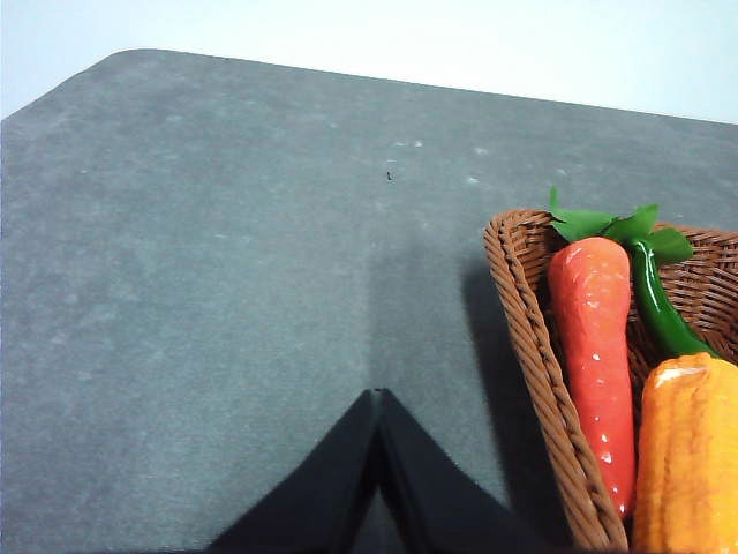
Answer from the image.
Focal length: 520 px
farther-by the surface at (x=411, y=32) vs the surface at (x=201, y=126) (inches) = 6.3
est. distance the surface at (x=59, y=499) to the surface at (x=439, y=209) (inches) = 12.8
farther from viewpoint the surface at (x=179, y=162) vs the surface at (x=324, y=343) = surface at (x=179, y=162)
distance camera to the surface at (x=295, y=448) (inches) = 9.5
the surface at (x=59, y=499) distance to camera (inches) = 8.2
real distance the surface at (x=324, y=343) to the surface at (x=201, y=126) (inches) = 12.4
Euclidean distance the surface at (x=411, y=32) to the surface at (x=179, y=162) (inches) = 14.6
